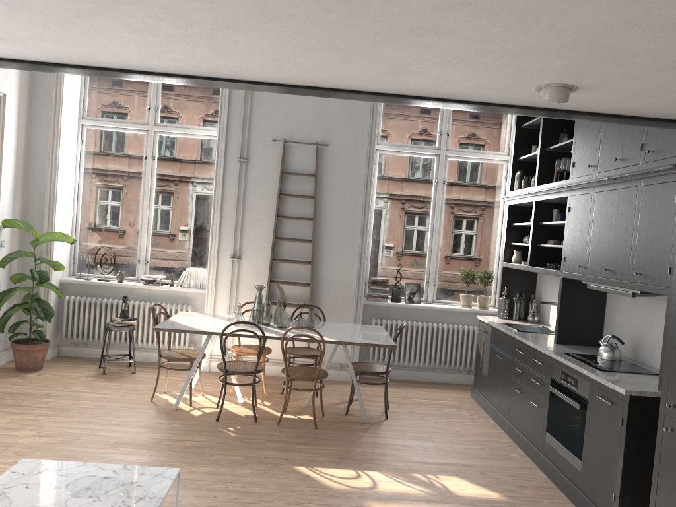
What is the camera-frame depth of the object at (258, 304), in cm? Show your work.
Edge pixels: (260, 284), (256, 323)
Real size across the line of sight ≈ 40.4 cm
Size in pixels = √((260 − 256)² + (323 − 284)²) = 39 px
Focal length ≈ 590 px
Depth = focal length × real size ÷ size in pixels = 590 × 40.4 ÷ 39 = 611.2 cm
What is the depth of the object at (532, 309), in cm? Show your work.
Edge pixels: (534, 295), (529, 322)
Real size across the line of sight ≈ 30.7 cm
Size in pixels = √((534 − 529)² + (322 − 295)²) = 27 px
Depth = focal length × real size ÷ size in pixels = 590 × 30.7 ÷ 27 = 670.9 cm
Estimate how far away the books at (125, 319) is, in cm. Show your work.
Edge pixels: (112, 319), (136, 319)
Real size across the line of sight ≈ 28.0 cm
Size in pixels = 136 − 112 = 24 px
Depth = focal length × real size ÷ size in pixels = 590 × 28.0 ÷ 24 = 688.3 cm
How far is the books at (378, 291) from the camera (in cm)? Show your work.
Edge pixels: (368, 292), (389, 292)
Real size across the line of sight ≈ 26.0 cm
Size in pixels = 389 − 368 = 21 px
Depth = focal length × real size ÷ size in pixels = 590 × 26.0 ÷ 21 = 730.5 cm
